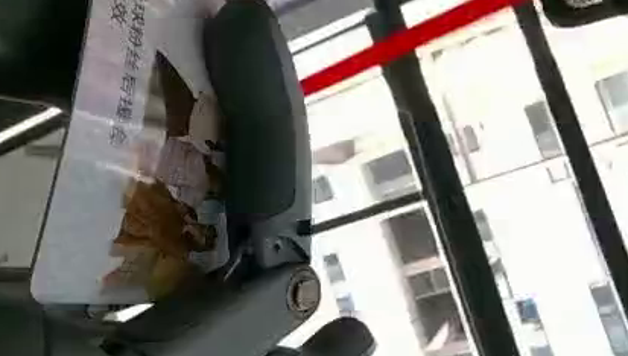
In this image, the depth of the spot at pixel 26,227 is roughly 3.25 meters.
The scene depth at the spot at pixel 431,123 is 3.63 meters.
The spot at pixel 494,285 and the spot at pixel 26,227 sit about 2.42 meters from each other.
